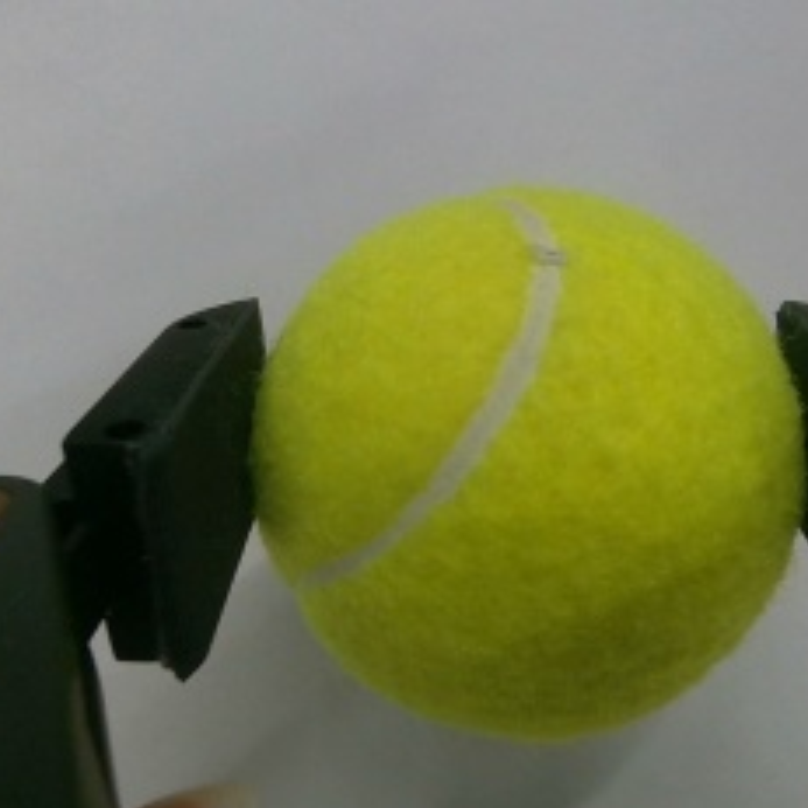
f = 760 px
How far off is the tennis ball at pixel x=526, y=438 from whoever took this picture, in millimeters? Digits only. 61
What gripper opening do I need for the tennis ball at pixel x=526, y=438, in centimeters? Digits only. 6
